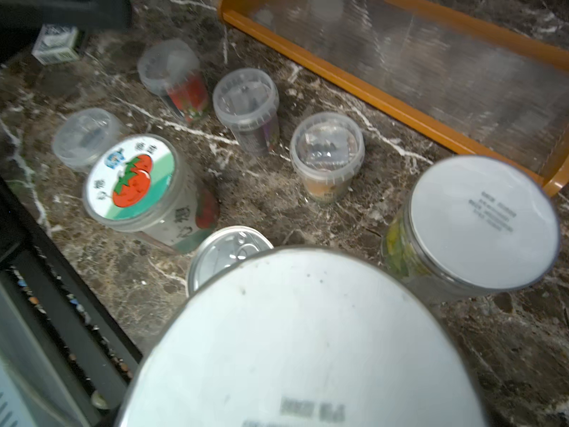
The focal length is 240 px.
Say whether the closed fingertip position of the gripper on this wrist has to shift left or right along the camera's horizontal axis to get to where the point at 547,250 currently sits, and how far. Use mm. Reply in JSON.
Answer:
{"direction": "right", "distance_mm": 141}

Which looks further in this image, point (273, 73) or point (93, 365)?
point (273, 73)

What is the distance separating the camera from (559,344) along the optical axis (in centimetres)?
18.4

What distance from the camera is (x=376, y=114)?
305mm

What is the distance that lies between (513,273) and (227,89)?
0.934 feet

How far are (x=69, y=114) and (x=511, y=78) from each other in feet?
2.045

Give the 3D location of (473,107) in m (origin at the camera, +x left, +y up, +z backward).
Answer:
(-0.231, 0.120, -0.278)

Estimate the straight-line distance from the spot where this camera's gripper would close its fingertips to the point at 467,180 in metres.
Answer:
0.145

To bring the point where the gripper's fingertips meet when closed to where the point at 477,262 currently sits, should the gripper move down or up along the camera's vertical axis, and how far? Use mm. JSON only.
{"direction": "up", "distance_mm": 27}

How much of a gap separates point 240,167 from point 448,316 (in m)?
0.267

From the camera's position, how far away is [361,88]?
29.7cm

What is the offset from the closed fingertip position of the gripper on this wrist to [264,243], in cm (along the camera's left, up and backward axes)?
(2.3, 3.0, -10.3)

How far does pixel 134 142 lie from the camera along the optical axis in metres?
0.226

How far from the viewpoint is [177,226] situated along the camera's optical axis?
0.227 m

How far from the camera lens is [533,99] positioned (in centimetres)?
27.1

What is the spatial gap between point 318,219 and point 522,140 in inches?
9.77

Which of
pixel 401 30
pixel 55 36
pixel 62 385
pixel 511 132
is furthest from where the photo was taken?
pixel 55 36

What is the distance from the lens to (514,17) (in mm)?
325

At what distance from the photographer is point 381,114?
0.303 metres

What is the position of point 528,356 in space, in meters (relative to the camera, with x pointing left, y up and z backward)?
(-0.207, -0.113, -0.185)

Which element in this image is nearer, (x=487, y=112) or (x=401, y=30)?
(x=487, y=112)

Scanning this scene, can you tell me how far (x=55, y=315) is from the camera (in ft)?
0.892

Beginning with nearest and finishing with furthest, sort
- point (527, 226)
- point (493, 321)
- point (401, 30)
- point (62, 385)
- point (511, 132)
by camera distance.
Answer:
point (527, 226) < point (493, 321) < point (62, 385) < point (511, 132) < point (401, 30)

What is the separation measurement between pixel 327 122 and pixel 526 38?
0.288m

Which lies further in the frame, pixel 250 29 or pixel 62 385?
pixel 250 29

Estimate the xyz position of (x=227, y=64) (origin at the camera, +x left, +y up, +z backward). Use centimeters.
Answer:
(8.7, 21.5, -38.4)

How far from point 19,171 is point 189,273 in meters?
0.346
